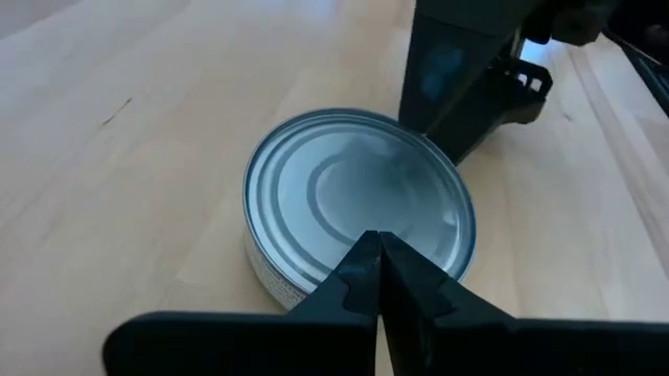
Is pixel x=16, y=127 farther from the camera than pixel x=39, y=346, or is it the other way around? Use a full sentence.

Given pixel x=16, y=127 and pixel x=39, y=346, the farther one from the lens is pixel x=16, y=127.

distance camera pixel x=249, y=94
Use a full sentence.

From the lens, pixel x=249, y=94 is about 6.4 inches away.

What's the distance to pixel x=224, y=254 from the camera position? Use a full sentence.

Pixel x=224, y=254 lies at roughly 4.3 inches from the camera.

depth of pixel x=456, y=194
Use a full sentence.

The distance from the camera to pixel x=456, y=194 is 4.6 inches.

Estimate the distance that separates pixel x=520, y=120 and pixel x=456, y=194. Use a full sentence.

In the real scene, pixel x=520, y=120 and pixel x=456, y=194 are separated by 3.3 inches, point to point.

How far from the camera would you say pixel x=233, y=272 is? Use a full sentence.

The depth at pixel x=233, y=272 is 4.2 inches.

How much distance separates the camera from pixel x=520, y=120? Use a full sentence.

Relative to the camera, pixel x=520, y=120 sits at a depth of 6.8 inches.

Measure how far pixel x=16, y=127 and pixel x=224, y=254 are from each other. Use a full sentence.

From pixel x=16, y=127 to pixel x=224, y=254 it is 3.8 inches.

